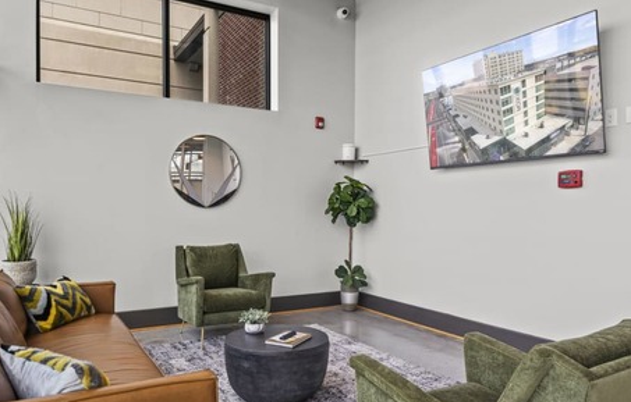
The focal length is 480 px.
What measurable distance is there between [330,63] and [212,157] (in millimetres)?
2034

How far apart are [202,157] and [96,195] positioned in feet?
3.85

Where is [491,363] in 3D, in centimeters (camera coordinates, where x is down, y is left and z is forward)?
(76, -81, 219)

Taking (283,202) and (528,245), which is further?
(283,202)

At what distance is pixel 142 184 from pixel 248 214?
124 cm

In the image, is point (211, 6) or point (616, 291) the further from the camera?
point (211, 6)

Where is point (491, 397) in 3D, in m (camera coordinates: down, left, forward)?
(0.86, -0.77, 2.06)

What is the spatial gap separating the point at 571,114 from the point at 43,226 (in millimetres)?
4778

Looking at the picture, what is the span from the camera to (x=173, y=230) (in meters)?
5.23

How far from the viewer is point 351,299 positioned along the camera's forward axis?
5.96m

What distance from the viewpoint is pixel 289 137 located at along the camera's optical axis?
5.93m

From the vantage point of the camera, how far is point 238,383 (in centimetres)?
300

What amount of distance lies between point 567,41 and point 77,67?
15.3 ft

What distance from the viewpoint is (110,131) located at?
4942mm

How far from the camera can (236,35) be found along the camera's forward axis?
6.20 metres

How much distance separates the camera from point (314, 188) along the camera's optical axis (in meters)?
6.10

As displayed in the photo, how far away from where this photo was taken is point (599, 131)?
3.55 meters

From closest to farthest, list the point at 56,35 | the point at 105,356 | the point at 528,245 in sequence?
the point at 105,356 < the point at 528,245 < the point at 56,35

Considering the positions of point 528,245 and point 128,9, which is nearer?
point 528,245

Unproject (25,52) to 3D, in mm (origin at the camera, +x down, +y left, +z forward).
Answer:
(-1409, 2744, 4581)

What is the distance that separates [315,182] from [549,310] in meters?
3.13

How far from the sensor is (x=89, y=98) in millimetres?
4853

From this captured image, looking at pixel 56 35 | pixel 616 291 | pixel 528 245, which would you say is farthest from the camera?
pixel 56 35
